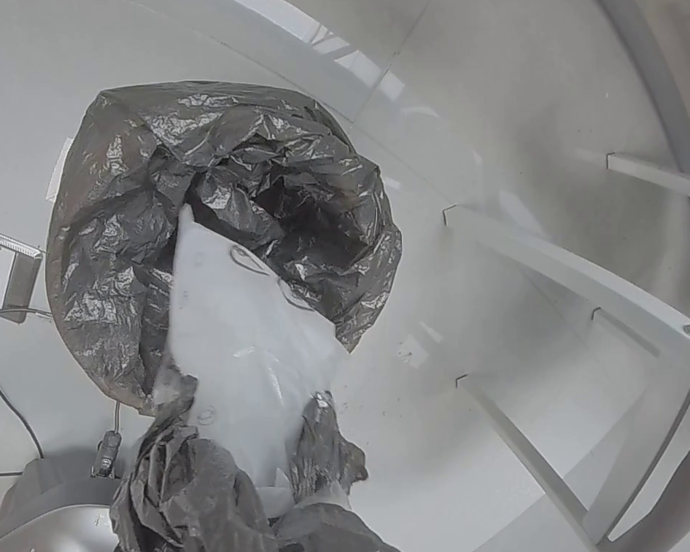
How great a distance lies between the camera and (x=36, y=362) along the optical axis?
0.417 m

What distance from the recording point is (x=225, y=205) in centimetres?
24.2

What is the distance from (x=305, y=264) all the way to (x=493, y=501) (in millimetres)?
1145

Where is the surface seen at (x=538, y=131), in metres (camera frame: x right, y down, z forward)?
(0.308, -0.233, 0.590)

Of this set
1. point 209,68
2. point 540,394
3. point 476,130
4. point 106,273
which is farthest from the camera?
point 540,394

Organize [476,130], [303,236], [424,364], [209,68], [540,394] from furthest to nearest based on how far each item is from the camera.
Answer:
[540,394]
[424,364]
[476,130]
[209,68]
[303,236]

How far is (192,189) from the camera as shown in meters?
0.233

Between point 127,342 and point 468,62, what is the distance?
1.794ft

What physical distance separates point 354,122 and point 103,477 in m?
0.553

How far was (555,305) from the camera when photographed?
75.2cm

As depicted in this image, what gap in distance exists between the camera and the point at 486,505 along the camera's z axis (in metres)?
1.031

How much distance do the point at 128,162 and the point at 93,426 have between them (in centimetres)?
51.4

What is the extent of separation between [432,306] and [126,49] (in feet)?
1.833

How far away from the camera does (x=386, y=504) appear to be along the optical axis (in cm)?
84.3

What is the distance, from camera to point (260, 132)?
204 mm

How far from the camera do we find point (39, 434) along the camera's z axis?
1.478ft

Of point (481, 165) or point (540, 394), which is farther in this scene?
point (540, 394)

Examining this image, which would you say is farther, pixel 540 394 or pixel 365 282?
pixel 540 394

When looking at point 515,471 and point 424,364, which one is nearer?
point 424,364

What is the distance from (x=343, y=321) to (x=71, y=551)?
1.335 feet

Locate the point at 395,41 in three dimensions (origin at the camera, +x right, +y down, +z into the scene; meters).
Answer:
(0.076, -0.295, 0.468)

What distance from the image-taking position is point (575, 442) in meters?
1.049

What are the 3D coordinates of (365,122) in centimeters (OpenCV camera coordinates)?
(3.2, -19.6, 49.3)
